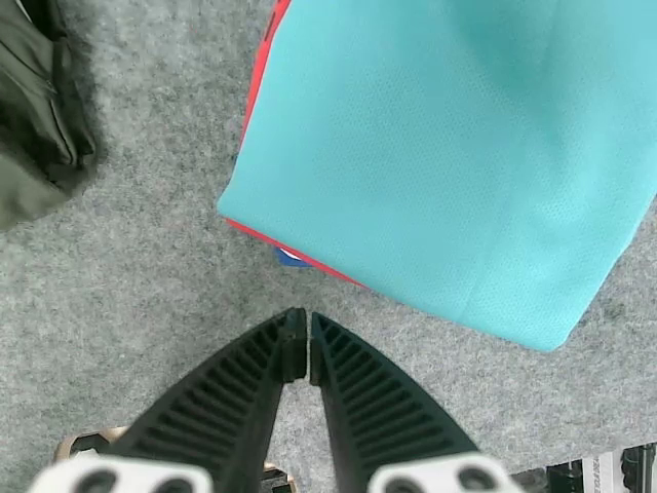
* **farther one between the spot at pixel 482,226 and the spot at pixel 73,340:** spot at pixel 73,340
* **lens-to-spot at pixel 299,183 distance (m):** 0.173
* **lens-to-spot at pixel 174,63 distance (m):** 0.219
